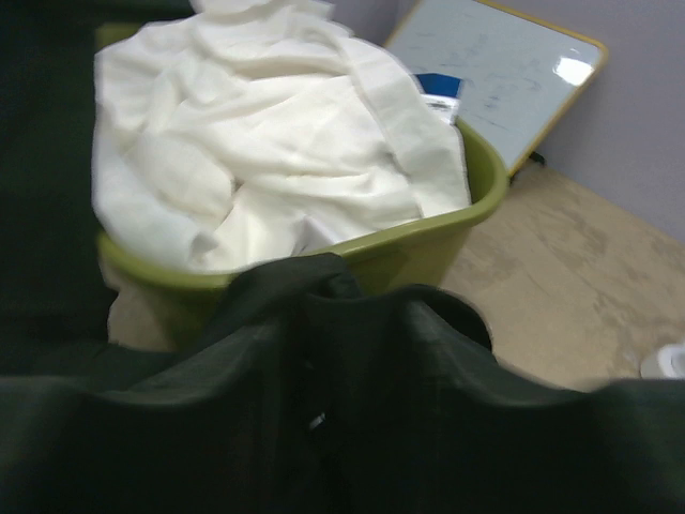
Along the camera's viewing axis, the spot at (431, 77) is 14.3 inches out.
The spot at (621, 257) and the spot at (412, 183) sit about 13.6 inches from each other.
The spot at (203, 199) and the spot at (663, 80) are 21.4 inches apart.
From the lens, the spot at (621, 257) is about 20.1 inches away.
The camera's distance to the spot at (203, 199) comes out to 11.1 inches.
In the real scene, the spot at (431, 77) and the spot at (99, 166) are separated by 10.7 inches, point to point.
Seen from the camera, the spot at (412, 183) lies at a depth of 12.7 inches.
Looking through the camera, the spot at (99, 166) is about 8.7 inches away.
